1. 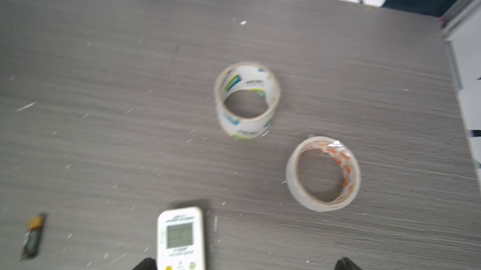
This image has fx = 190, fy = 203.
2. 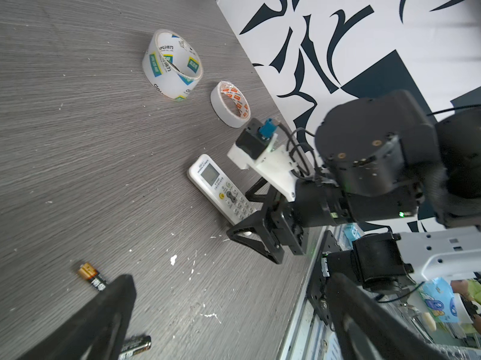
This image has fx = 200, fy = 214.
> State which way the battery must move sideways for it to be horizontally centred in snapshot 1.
Right
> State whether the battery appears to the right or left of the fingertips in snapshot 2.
Left
